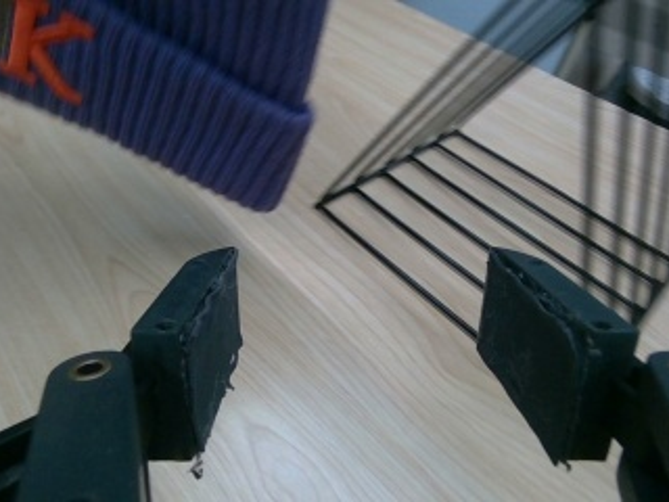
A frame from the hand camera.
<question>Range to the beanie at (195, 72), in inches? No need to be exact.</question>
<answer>Roughly 7 inches</answer>
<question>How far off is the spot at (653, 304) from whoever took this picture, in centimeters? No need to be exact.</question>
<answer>Roughly 28 centimeters</answer>
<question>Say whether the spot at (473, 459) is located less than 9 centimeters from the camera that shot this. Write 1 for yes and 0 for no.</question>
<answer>0</answer>
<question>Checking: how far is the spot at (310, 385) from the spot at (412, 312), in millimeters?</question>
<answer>Roughly 74 millimeters</answer>
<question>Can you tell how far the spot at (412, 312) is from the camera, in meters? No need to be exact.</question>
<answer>Roughly 0.26 meters</answer>
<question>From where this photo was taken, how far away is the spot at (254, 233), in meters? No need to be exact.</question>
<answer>Roughly 0.28 meters</answer>
